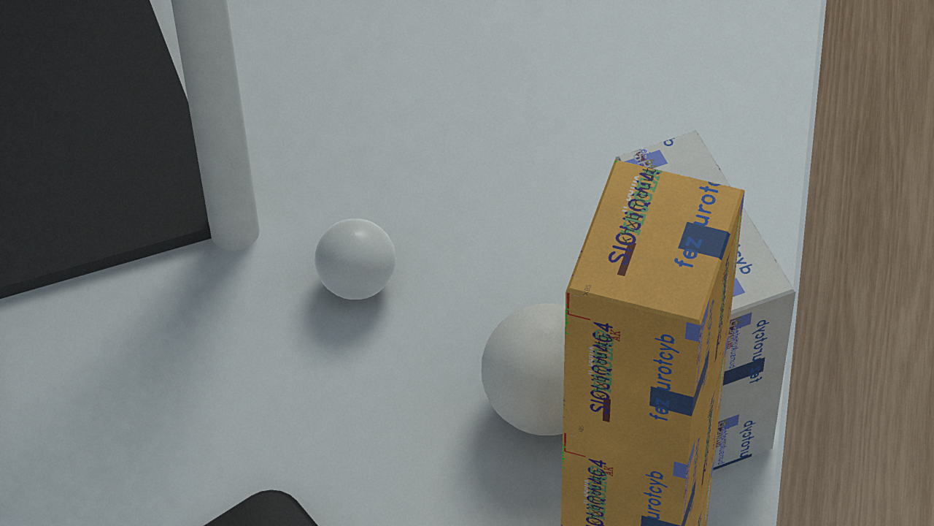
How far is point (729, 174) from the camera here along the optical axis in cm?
85.8

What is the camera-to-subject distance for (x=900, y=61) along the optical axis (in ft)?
5.923

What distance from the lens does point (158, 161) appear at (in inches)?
33.84

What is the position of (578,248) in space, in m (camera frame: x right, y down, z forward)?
(0.039, -0.005, 0.839)

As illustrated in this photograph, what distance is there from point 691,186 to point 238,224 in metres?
0.239

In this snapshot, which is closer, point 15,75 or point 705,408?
point 705,408

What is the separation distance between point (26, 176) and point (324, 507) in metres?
0.175

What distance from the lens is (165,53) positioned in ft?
2.923

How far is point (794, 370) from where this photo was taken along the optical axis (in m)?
1.636

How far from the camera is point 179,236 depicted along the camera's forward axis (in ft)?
2.751

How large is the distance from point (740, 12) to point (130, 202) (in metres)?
0.240

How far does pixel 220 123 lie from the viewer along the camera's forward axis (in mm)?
788

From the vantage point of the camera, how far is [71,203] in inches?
33.40

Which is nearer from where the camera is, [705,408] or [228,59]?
[705,408]

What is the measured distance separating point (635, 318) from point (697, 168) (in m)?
0.142

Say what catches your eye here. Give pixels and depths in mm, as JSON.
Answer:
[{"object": "ball", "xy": [527, 369], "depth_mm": 762}]

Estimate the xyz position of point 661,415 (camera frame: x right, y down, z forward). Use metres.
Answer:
(0.052, 0.041, 0.646)

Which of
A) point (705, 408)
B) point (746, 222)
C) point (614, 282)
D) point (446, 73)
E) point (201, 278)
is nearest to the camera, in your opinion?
point (614, 282)
